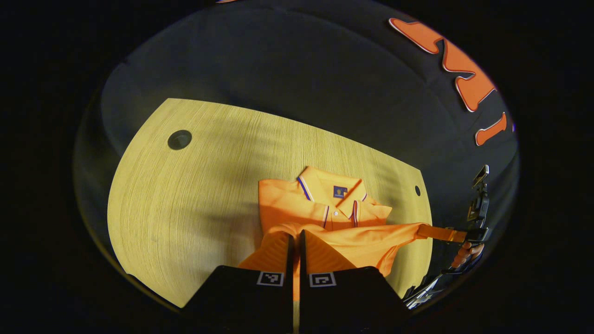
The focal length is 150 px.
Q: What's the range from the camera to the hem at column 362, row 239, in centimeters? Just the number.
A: 21.6
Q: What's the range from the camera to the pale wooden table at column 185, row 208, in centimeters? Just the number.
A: 20.5
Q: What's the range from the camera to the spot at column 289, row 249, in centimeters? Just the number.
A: 10.5
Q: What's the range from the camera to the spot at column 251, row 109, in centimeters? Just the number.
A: 37.5
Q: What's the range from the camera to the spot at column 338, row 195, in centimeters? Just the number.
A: 32.9
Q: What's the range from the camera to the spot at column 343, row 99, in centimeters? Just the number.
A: 31.2
